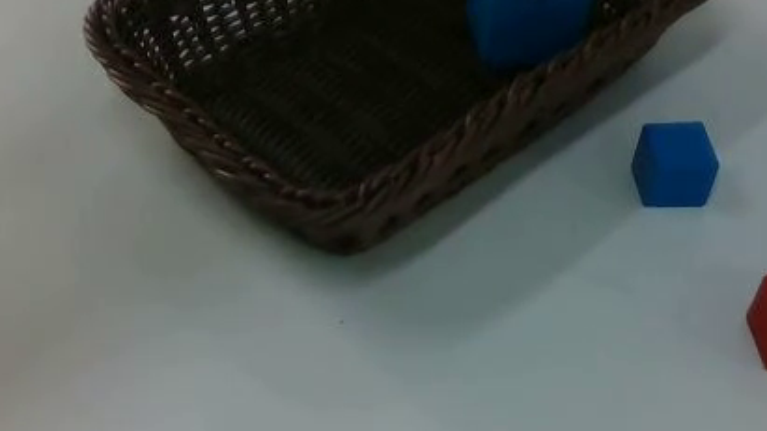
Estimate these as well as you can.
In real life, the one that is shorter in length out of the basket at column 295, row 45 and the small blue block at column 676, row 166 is the small blue block.
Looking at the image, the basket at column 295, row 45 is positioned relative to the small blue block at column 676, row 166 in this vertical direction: up.
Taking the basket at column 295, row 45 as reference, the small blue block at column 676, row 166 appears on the right side in the photo.
